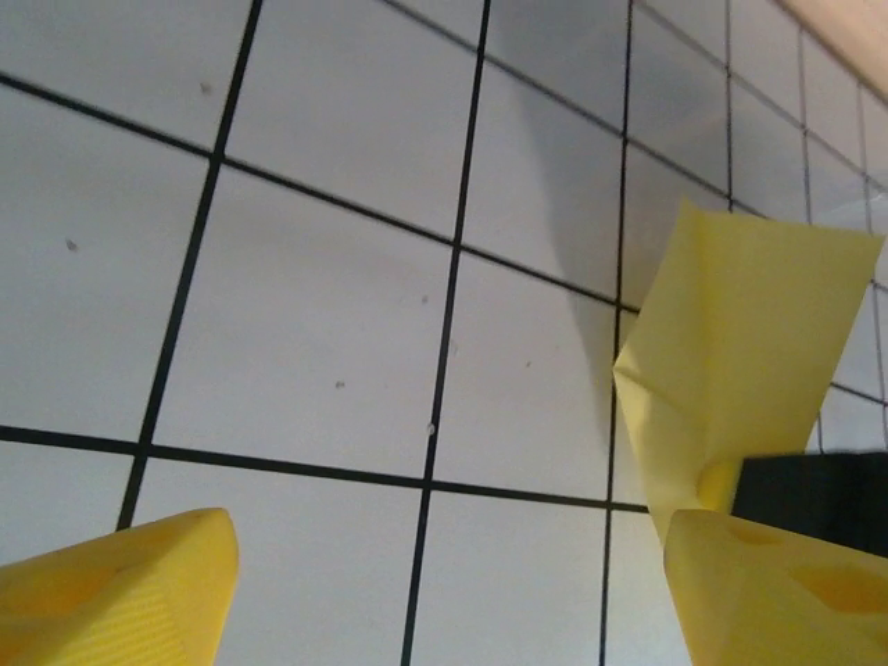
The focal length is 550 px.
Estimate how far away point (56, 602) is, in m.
0.070
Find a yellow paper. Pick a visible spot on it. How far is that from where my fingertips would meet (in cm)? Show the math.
Where the fingertips would meet: pixel (449, 536), depth ≈ 9.4 cm
Yellow paper: pixel (729, 360), depth ≈ 26.2 cm
Ahead = object depth − fingertip depth = 26.2 − 9.4 = 16.8 cm
Right of the fingertips ≈ 13.7 cm
Down from the fingertips ≈ -2.3 cm
Straight-line distance = √(ahead² + right² + down²) = √(16.8² + 13.7² + (-2.3)²) = 21.8 cm
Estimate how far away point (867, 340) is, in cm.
42.9
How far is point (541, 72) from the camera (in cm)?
28.1
